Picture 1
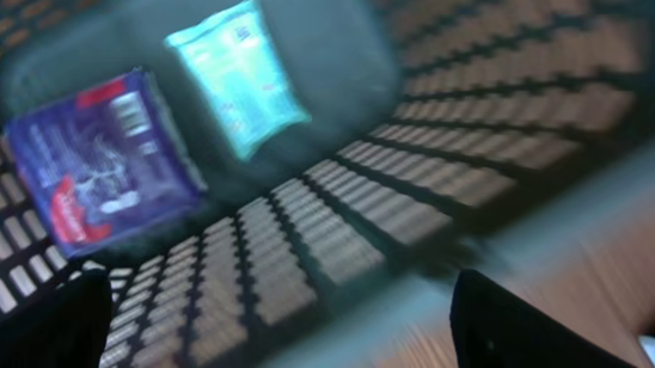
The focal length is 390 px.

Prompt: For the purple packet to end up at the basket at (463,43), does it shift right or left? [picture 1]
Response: right

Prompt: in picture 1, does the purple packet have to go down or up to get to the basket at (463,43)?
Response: up

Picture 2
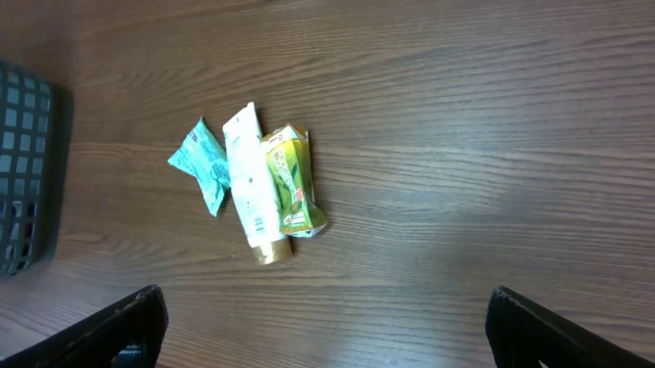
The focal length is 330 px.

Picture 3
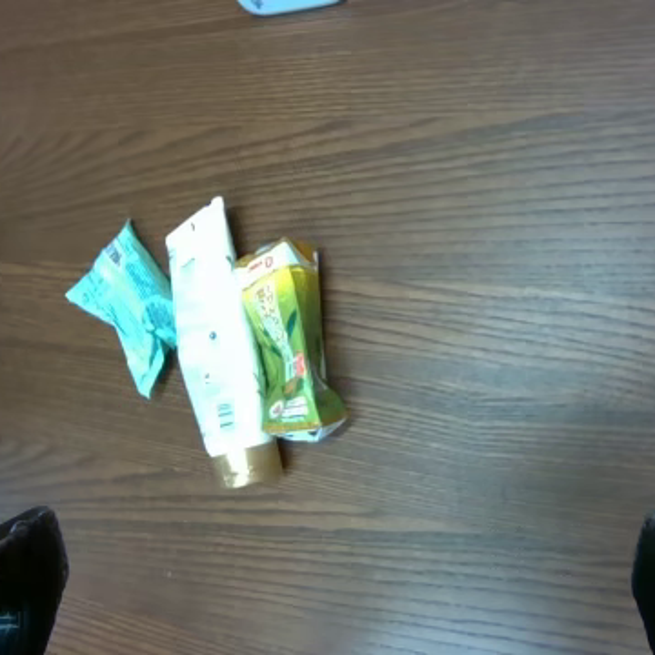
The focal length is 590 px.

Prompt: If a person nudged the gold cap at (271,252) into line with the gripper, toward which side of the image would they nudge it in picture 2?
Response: right

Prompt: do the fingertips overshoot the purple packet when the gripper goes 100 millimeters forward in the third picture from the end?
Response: no

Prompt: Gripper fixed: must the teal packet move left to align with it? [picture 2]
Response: no

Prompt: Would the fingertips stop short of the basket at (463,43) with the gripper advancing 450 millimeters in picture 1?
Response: no

